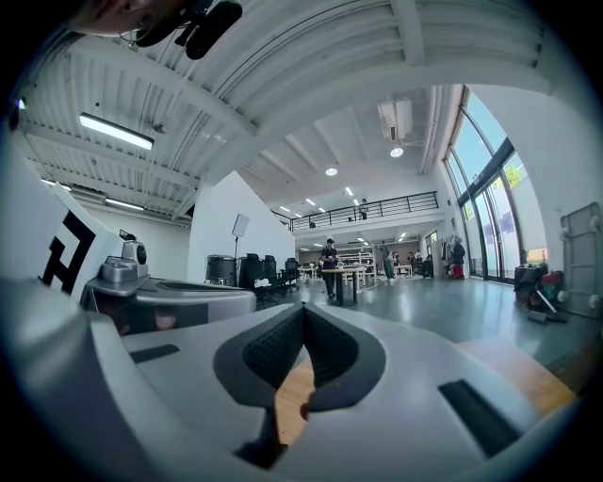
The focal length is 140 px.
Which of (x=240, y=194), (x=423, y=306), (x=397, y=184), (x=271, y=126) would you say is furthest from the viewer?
(x=397, y=184)

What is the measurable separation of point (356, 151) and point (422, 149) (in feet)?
9.36

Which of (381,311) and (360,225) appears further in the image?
(360,225)

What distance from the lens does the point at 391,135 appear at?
379.8cm

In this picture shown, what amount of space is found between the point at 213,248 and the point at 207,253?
18.4 cm

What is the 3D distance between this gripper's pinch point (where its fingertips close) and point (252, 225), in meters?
4.08

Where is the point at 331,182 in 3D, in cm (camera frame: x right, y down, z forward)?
(130.2, -268.8, 670.2)

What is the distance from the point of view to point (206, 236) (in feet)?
8.27

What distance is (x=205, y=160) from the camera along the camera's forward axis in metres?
2.12

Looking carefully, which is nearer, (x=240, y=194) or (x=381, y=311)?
(x=381, y=311)

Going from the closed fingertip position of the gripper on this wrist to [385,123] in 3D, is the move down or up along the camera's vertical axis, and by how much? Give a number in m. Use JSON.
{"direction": "up", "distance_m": 3.860}

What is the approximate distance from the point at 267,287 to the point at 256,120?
2.93m

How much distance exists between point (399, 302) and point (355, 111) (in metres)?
5.68

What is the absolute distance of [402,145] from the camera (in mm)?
4397

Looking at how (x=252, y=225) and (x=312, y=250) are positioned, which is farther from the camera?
(x=312, y=250)

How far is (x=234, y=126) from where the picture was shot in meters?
1.39

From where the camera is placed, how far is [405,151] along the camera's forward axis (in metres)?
4.69

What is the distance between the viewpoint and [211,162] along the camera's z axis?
2.20 m

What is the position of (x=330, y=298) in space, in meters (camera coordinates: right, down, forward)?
(0.651, 1.599, 3.435)

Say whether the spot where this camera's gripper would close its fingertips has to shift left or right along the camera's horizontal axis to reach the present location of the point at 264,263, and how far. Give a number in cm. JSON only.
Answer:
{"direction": "left", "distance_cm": 107.8}

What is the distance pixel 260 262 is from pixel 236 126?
9.351 ft

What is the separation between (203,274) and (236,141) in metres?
2.40

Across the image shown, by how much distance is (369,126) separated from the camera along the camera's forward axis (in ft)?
13.48

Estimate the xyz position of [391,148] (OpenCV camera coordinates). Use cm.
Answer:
(364.4, -371.9, 487.2)

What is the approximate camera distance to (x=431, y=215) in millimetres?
4804

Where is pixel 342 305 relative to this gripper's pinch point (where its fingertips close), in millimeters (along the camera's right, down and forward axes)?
(821, 1439, 2734)

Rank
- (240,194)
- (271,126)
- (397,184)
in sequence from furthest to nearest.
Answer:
(397,184)
(240,194)
(271,126)
